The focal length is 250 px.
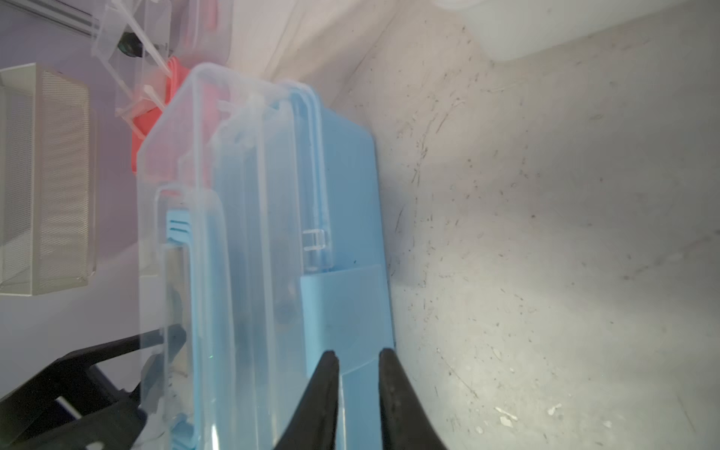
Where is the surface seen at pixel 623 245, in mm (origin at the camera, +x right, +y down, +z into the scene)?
(126, 11, 118)

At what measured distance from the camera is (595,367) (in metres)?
0.123

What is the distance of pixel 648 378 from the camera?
0.112 metres

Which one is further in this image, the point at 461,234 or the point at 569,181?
the point at 461,234

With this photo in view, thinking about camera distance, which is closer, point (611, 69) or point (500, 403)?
point (611, 69)

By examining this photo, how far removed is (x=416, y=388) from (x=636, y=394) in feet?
0.377

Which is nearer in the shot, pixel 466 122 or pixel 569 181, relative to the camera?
pixel 569 181

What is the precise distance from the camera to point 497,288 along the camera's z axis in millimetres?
151

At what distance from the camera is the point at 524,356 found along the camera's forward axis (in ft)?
0.465

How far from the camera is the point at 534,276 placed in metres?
0.139

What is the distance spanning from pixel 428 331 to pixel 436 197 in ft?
0.289

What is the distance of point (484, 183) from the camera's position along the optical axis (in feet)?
0.513

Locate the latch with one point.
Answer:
[342,307]

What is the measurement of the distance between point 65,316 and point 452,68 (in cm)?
75.5

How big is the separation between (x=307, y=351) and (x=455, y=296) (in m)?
0.100

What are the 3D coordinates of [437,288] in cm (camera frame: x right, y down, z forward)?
(5.7, 4.3, 17.4)

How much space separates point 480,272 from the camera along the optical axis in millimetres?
157

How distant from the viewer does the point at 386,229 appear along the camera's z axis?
0.200m
